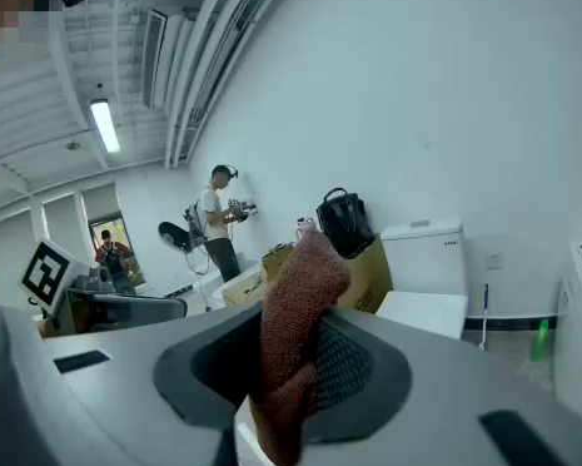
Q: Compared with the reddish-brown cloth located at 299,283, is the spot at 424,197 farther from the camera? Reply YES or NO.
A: YES.
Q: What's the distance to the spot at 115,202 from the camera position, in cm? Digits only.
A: 277
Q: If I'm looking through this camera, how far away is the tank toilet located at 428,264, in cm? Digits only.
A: 73
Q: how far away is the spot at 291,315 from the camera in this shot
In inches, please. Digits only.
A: 4
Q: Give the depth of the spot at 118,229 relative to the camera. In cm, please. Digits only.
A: 285
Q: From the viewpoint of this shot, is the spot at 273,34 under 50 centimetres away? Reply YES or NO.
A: NO.
